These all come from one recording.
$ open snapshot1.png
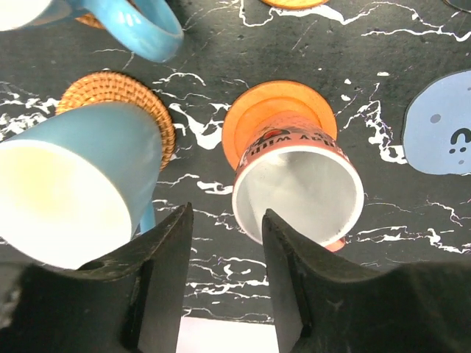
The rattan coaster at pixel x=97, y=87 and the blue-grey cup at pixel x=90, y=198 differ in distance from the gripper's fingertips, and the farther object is the rattan coaster.
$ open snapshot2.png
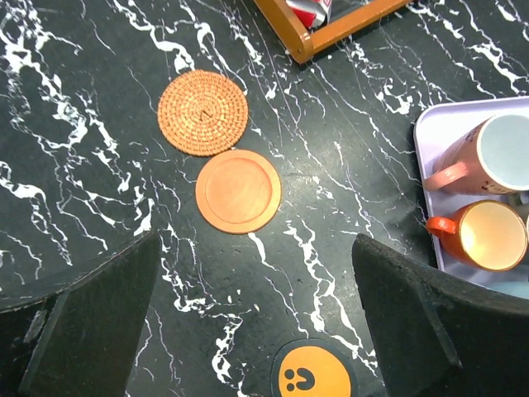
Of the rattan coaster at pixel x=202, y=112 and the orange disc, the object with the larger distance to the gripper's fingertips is the rattan coaster.
